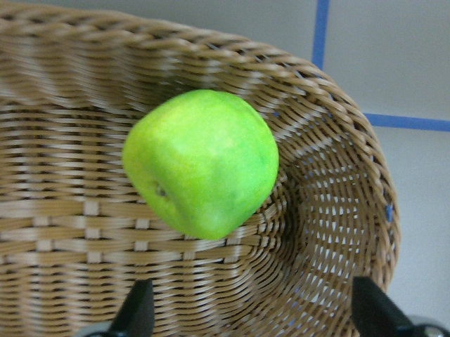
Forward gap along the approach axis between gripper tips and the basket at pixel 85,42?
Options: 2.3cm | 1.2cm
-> 1.2cm
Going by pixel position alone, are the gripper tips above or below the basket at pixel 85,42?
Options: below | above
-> below
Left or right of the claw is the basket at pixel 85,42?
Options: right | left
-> left
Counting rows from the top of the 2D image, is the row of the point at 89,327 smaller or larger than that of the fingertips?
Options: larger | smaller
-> larger
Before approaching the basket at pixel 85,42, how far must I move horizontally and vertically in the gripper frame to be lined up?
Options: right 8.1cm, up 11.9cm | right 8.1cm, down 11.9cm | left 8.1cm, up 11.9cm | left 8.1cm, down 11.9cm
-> left 8.1cm, up 11.9cm
